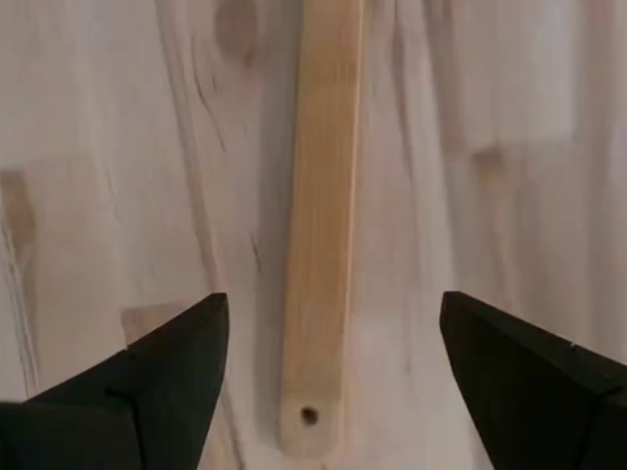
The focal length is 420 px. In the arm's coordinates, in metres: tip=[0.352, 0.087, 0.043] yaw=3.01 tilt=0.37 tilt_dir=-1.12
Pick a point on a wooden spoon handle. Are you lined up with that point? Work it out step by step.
Wooden spoon handle: at (318, 261)
Going straight down, the gripper lands at: (358, 277)
Error right in the image ≈ -0.015 m
Error up in the image ≈ 0.005 m
Image right, in the arm's axes = (cos(yaw), sin(yaw)) = (cos(3.01), sin(3.01)) = (-0.991, 0.131)
Image up, in the arm's axes = (-sin(yaw), cos(yaw)) = (-0.131, -0.991)
Move = error right × image right + error up × image up = -0.015 × (-0.991, 0.131) + 0.005 × (-0.131, -0.991) = (0.014, -0.007) m
Goal = tip + move = (0.352, 0.087) + (0.014, -0.007) = (0.366, 0.080) m
Distance to move = √(0.014² + (-0.007)²) = 0.016 m
Lined up (within 0.02 m)? 0.016 < 0.02, so yes
